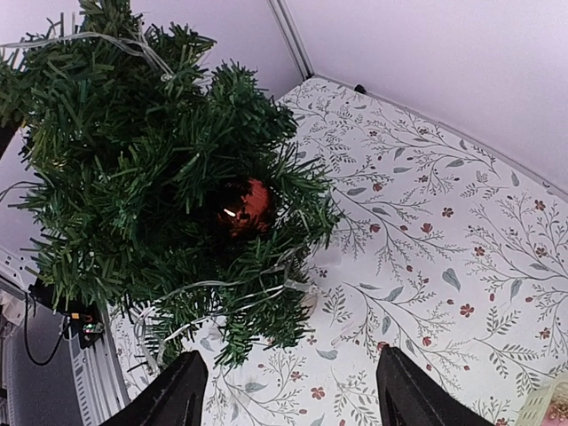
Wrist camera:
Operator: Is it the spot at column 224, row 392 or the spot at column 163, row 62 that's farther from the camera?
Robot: the spot at column 224, row 392
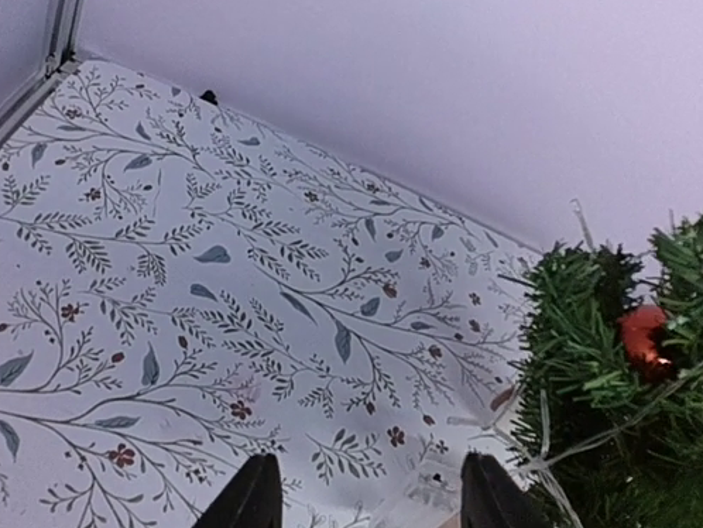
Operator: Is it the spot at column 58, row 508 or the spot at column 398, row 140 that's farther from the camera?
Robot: the spot at column 398, row 140
